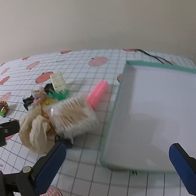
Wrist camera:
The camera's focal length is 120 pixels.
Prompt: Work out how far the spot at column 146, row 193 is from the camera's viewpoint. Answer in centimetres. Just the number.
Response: 13.3

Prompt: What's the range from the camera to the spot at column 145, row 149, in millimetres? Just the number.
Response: 185

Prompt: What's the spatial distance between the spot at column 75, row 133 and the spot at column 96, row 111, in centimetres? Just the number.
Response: 8.1

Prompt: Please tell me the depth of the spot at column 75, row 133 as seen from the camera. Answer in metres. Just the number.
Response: 0.200

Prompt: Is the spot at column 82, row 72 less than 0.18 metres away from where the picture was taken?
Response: no

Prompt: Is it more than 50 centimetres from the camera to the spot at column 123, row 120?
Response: no

